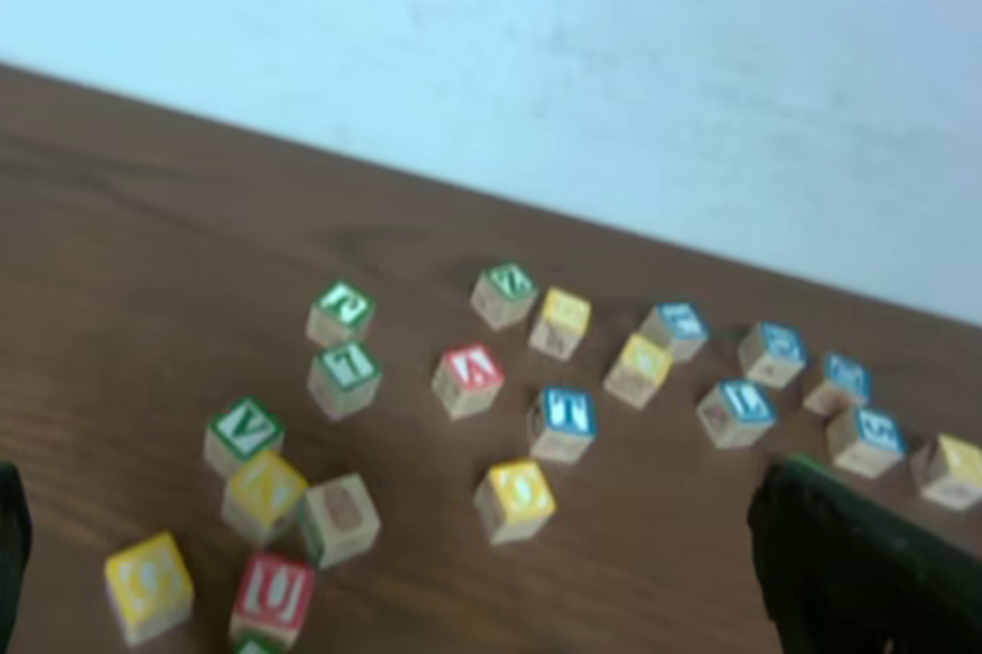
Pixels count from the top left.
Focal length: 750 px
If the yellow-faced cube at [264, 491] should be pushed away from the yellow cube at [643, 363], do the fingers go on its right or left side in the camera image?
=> Right
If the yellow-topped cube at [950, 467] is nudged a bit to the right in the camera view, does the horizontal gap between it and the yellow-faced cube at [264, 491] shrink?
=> No
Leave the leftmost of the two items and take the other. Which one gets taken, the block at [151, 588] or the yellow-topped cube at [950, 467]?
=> The yellow-topped cube
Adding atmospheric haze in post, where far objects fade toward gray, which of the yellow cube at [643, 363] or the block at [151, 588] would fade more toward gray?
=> The yellow cube
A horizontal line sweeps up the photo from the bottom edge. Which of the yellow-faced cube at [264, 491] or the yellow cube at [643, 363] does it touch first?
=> The yellow-faced cube
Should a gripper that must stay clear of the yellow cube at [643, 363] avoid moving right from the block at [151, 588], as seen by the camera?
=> Yes
